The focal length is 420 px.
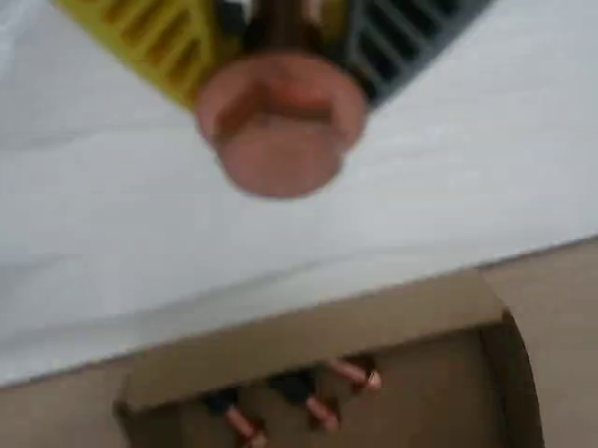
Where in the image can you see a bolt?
[280,121]

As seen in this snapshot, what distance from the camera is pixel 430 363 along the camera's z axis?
34.2 cm

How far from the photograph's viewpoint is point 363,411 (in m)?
0.335

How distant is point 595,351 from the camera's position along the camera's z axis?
12.99 inches

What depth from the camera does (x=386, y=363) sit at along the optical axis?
1.139 ft

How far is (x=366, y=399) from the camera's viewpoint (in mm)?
339

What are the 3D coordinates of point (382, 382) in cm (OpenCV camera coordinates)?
(7.5, 13.1, 34.1)

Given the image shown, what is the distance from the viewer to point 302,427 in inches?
13.28

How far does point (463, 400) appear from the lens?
327 millimetres

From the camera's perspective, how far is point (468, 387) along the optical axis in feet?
1.082
